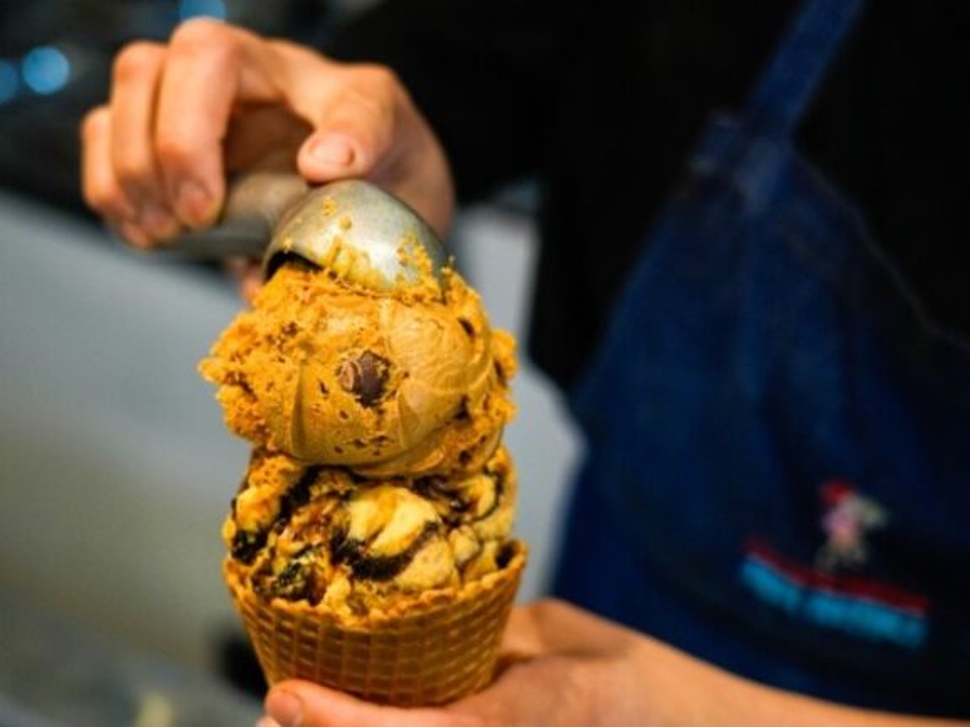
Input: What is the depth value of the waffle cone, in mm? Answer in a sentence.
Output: In camera coordinates, the waffle cone has a depth of 524 millimetres.
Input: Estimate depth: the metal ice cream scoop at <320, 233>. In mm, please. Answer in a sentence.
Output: The camera is separated from the metal ice cream scoop at <320, 233> by 517 millimetres.
